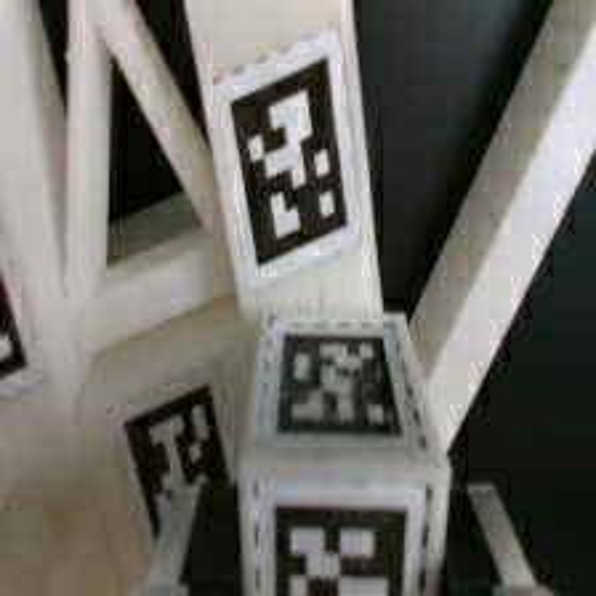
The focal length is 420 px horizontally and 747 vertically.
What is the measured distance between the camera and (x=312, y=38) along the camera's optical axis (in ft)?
0.352

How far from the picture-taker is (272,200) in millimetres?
113

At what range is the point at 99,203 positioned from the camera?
128 mm

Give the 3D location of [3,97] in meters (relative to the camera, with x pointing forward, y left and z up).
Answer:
(0.112, 0.080, 0.030)

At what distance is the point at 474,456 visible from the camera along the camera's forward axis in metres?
0.225

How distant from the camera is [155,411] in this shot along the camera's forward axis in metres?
0.119

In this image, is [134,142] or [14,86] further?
[134,142]

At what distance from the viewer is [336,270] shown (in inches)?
4.60

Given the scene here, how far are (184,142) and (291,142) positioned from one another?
3.4 centimetres

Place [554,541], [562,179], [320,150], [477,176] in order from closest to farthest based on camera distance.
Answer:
1. [320,150]
2. [562,179]
3. [477,176]
4. [554,541]

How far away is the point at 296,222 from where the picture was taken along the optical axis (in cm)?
11.4

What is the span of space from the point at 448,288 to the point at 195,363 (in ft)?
0.385

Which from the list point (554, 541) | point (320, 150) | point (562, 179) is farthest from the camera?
point (554, 541)

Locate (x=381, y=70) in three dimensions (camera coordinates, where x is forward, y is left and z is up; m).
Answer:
(0.180, -0.034, 0.054)

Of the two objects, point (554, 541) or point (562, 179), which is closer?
point (562, 179)

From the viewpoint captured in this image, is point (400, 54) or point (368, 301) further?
point (400, 54)

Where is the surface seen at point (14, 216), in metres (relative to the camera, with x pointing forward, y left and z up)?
(0.115, 0.078, 0.012)

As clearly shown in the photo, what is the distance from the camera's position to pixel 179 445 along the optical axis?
120 millimetres

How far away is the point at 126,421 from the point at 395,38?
0.438 ft

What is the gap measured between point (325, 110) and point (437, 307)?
0.100m

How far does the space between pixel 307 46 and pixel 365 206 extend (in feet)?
0.093

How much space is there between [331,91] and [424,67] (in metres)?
0.088

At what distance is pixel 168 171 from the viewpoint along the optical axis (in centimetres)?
18.3
